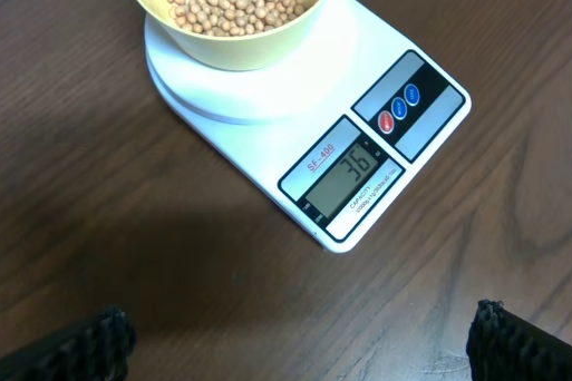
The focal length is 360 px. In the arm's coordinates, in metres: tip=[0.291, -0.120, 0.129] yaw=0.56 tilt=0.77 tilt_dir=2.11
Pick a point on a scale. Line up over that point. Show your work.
Scale: at (329, 123)
Where the gripper would land: (296, 322)
Gap right in the picture ≈ 0.019 m
Gap up in the picture ≈ 0.125 m
Picture right, in the arm's axes = (cos(yaw), sin(yaw)) = (cos(0.56), sin(0.56)) = (0.847, 0.531)
Picture up, in the arm's axes = (-sin(yaw), cos(yaw)) = (-0.531, 0.847)
Move = gap right × picture right + gap up × picture up = 0.019 × (0.847, 0.531) + 0.125 × (-0.531, 0.847) = (-0.050, 0.116) m
Target = tip + move = (0.291, -0.120) + (-0.050, 0.116) = (0.241, -0.004) m
Length of the move = √((-0.050)² + 0.116²) = 0.126 m
Lined up to begin with (within 0.02 m)? 0.126 ≥ 0.02, so no
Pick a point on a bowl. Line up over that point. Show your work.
Bowl: at (238, 54)
Where the gripper would land: (296, 322)
Gap right in the picture ≈ -0.037 m
Gap up in the picture ≈ 0.148 m
Picture right, in the arm's axes = (cos(yaw), sin(yaw)) = (cos(0.56), sin(0.56)) = (0.847, 0.531)
Picture up, in the arm's axes = (-sin(yaw), cos(yaw)) = (-0.531, 0.847)
Move = gap right × picture right + gap up × picture up = -0.037 × (0.847, 0.531) + 0.148 × (-0.531, 0.847) = (-0.110, 0.106) m
Target = tip + move = (0.291, -0.120) + (-0.110, 0.106) = (0.181, -0.014) m
Length of the move = √((-0.110)² + 0.106²) = 0.153 m
Lined up to begin with (within 0.02 m)? 0.153 ≥ 0.02, so no
